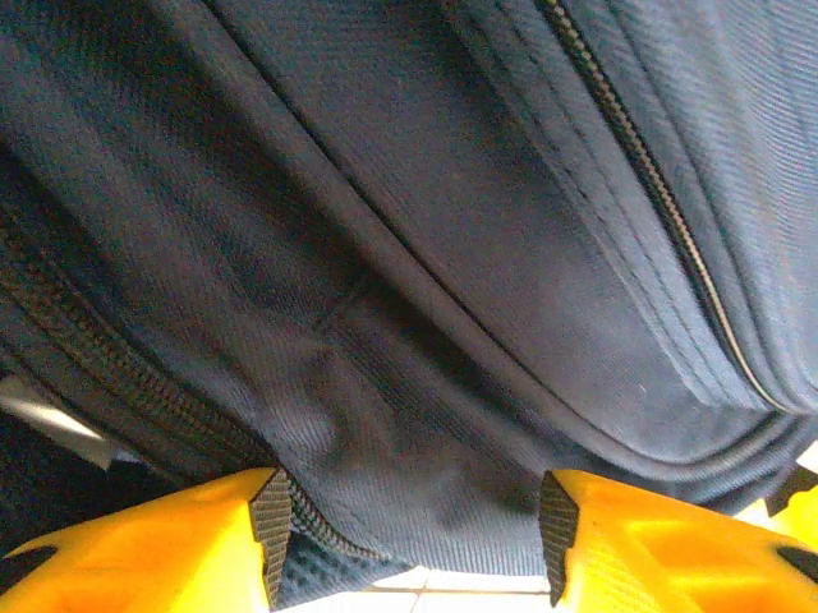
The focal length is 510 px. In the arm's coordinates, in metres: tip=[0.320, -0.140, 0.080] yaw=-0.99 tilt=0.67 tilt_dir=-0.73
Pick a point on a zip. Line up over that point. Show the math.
Zip: at (32, 280)
Spot straight below the gripper: (396, 478)
Gap right in the picture ~ -0.049 m
Gap up in the picture ~ 0.043 m
Picture right, in the arm's axes = (cos(yaw), sin(yaw)) = (cos(-0.99), sin(-0.99)) = (0.549, -0.836)
Picture up, in the arm's axes = (-sin(yaw), cos(yaw)) = (0.836, 0.549)
Move = gap right * picture right + gap up * picture up = -0.049 * (0.549, -0.836) + 0.043 * (0.836, 0.549) = (0.009, 0.065) m
New position = tip + move = (0.320, -0.140) + (0.009, 0.065) = (0.329, -0.075) m
Distance to move = sqrt(0.009**2 + 0.065**2) = 0.066 m
Already lined up (within 0.02 m)? 0.066 >= 0.02, so no
